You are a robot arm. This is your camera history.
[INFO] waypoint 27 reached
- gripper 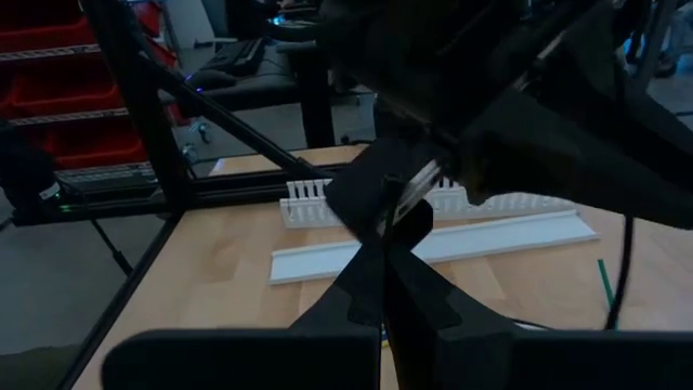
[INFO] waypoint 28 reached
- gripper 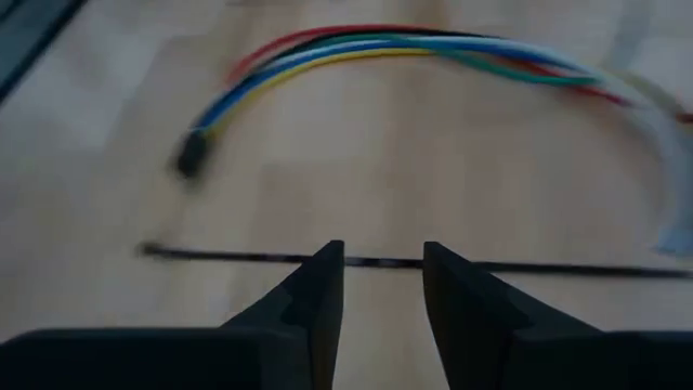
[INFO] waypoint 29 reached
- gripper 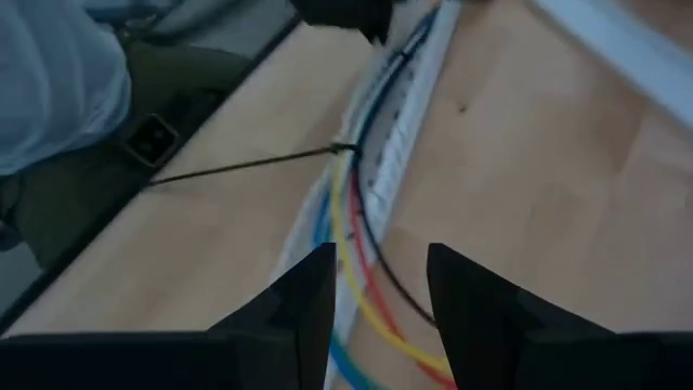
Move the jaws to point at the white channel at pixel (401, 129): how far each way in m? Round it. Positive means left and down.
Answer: (-0.04, +0.00)
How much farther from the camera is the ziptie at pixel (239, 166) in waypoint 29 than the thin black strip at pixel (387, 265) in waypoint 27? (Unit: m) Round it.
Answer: 0.27
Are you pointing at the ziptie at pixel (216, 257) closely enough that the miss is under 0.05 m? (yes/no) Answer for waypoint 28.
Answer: no
